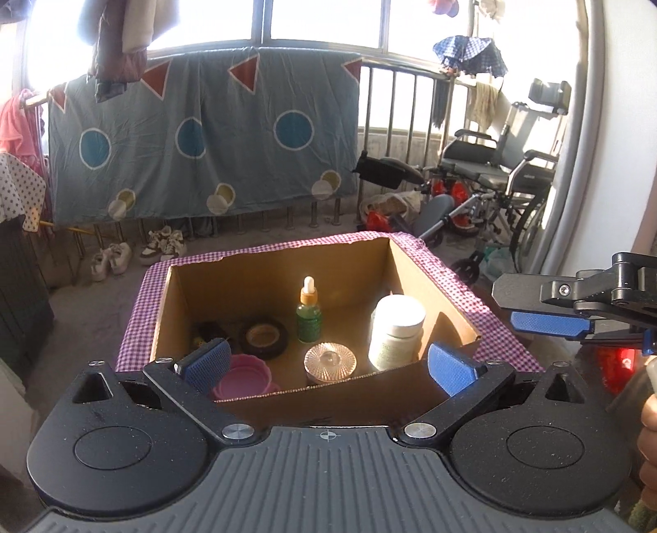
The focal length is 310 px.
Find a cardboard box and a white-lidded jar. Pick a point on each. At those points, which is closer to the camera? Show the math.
Cardboard box: pixel (240, 287), depth ≈ 40.0 cm
White-lidded jar: pixel (398, 321), depth ≈ 30.1 cm
Depths: 30.1 < 40.0
Answer: white-lidded jar
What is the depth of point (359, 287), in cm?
45.9
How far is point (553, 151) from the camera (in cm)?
109.4
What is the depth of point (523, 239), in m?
1.16
